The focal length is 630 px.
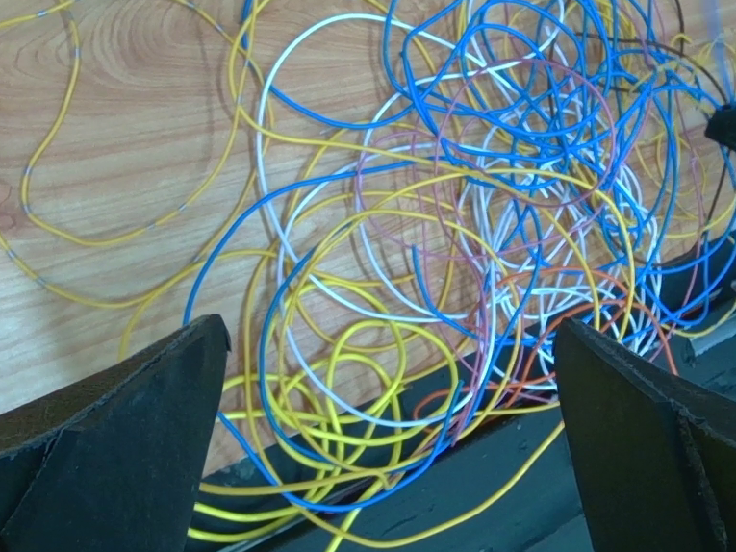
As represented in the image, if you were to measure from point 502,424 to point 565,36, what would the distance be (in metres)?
0.203

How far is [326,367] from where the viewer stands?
0.267 m

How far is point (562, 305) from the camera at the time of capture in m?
0.316

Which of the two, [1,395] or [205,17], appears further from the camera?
[205,17]

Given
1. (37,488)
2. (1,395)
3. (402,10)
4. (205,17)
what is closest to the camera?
(37,488)

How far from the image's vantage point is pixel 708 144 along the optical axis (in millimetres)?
368

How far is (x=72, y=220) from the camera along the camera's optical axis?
0.229m

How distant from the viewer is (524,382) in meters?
0.307

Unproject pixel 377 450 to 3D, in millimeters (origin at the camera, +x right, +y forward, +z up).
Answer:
(5, 274, -76)

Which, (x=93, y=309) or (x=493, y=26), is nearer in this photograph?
(x=93, y=309)

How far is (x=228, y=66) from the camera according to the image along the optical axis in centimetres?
25.1

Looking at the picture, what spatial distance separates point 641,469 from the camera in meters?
0.096

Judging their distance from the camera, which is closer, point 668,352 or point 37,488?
point 37,488

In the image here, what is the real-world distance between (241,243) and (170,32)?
0.285 ft

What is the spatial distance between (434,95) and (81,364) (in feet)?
0.605

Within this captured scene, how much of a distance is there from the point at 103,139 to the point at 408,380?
0.158 meters

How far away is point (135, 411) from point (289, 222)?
16.4cm

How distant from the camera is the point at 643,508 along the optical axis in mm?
95

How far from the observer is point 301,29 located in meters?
0.264

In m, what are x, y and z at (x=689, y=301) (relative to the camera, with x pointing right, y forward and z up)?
(0.190, 0.361, -0.015)

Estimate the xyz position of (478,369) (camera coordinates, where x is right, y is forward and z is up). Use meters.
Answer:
(0.047, 0.262, -0.039)

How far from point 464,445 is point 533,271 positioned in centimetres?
8.8

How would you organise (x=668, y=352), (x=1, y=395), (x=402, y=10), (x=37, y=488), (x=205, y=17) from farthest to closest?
(x=668, y=352), (x=402, y=10), (x=205, y=17), (x=1, y=395), (x=37, y=488)
